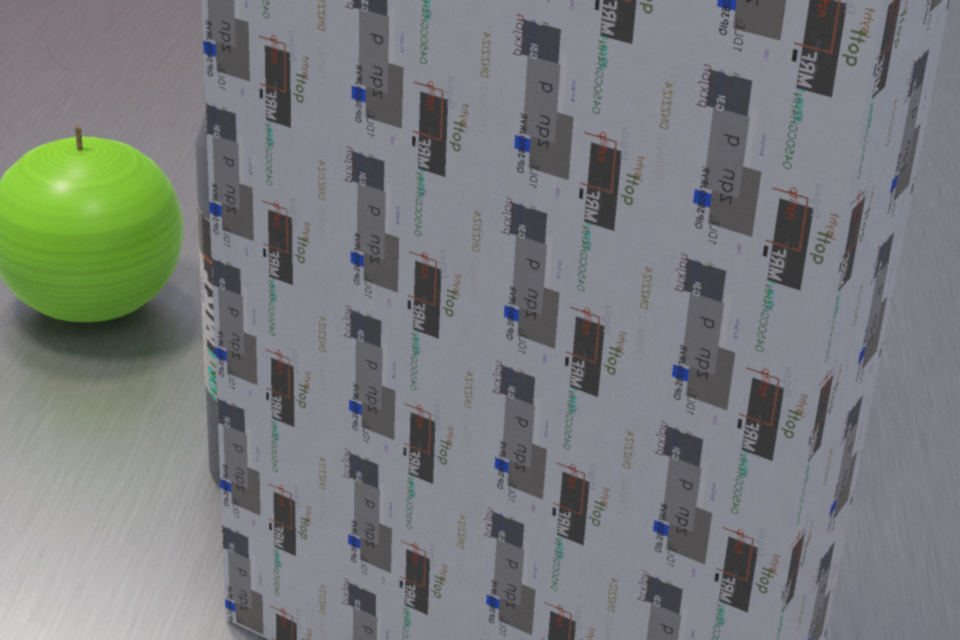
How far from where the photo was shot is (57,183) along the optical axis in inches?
28.40

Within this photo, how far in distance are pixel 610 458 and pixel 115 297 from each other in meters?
0.320

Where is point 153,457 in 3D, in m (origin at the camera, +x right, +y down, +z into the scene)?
(-0.127, 0.053, 0.682)

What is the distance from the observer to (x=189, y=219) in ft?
2.783

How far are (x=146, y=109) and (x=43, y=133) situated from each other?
6.0 centimetres

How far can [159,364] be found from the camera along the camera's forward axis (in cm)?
73.9

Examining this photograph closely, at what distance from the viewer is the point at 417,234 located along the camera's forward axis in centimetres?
48.2

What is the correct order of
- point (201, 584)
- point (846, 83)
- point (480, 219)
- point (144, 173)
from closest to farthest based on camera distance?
point (846, 83) → point (480, 219) → point (201, 584) → point (144, 173)

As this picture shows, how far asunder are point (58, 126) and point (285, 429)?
1.441 ft

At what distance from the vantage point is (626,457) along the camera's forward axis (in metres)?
0.477

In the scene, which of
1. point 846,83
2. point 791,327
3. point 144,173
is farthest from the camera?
point 144,173

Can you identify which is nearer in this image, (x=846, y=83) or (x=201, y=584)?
(x=846, y=83)

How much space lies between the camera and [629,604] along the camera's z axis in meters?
0.500

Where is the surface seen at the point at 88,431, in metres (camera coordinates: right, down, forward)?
(-0.155, 0.044, 0.695)

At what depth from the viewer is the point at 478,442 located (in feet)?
1.652

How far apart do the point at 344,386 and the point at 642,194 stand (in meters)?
0.129

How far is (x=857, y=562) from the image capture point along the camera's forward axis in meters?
0.647

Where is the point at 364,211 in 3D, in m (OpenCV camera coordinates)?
(-0.032, -0.030, 0.488)

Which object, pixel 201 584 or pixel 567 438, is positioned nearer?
pixel 567 438

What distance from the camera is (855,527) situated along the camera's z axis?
665mm

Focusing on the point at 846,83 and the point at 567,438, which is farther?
the point at 567,438

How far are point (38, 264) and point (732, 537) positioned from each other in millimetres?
363

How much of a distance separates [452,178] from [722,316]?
0.082 m
